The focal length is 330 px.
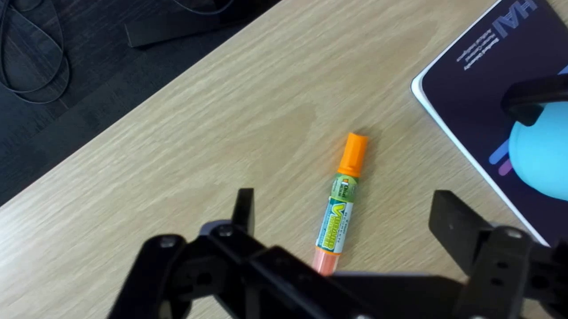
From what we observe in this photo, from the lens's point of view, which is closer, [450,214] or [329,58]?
[450,214]

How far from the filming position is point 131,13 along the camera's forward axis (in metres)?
1.055

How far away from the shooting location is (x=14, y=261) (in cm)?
27.7

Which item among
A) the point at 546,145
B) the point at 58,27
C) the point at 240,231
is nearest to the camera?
the point at 240,231

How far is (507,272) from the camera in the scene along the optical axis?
0.088 metres

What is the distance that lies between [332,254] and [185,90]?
0.614 ft

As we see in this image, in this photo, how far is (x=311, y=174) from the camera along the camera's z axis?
0.942 feet

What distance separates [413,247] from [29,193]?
0.338 m

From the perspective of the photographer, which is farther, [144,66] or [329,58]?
[144,66]

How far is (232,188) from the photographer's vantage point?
283 mm

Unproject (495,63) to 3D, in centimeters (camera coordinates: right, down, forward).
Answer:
(18.0, -8.4, 28.0)

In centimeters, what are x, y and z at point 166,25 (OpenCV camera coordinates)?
(-37.9, -43.0, 103.5)

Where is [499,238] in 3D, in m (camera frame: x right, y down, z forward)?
(0.072, 0.026, 0.110)

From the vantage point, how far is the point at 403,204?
296mm

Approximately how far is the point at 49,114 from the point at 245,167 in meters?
1.089

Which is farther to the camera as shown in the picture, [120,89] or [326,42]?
[120,89]

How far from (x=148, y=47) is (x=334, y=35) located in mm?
969

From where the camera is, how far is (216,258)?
0.361ft

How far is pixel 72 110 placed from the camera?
1070 millimetres

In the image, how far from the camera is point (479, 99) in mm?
281

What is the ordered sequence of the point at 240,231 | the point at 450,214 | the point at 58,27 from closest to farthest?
the point at 240,231 < the point at 450,214 < the point at 58,27

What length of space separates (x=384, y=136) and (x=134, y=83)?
101.2cm

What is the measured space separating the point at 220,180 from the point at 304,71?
11.8 cm
